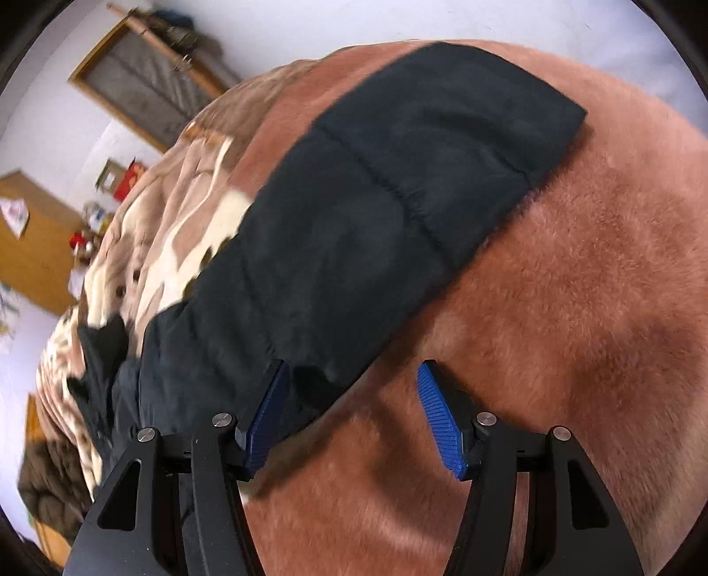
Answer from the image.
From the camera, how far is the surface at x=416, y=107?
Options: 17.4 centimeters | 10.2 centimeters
10.2 centimeters
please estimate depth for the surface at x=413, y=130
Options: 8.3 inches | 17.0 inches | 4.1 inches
4.1 inches
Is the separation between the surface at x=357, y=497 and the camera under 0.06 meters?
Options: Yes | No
No
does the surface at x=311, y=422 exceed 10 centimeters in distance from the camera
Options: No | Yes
Yes
